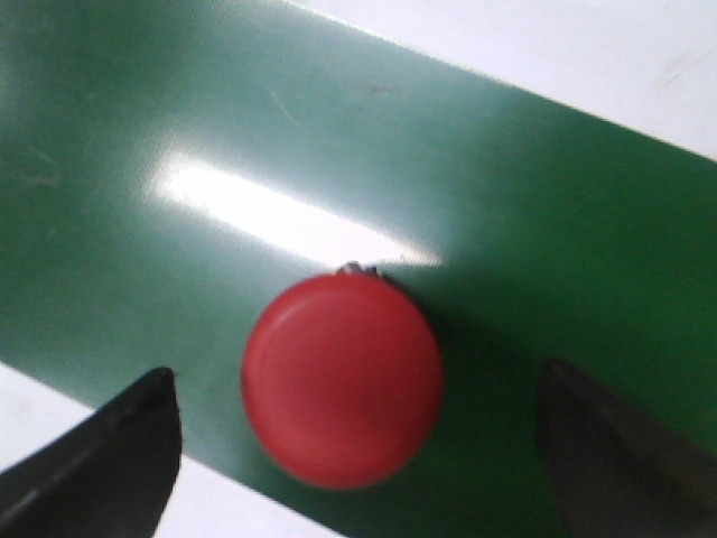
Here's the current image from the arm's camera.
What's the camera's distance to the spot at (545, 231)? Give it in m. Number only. 0.175
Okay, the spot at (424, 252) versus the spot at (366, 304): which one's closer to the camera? spot at (366, 304)
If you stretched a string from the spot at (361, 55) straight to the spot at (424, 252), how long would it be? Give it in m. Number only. 0.069
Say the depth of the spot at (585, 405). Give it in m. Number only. 0.095
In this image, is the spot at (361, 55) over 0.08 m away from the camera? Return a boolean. true
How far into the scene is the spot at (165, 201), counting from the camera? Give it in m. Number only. 0.188
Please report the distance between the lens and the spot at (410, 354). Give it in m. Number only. 0.116
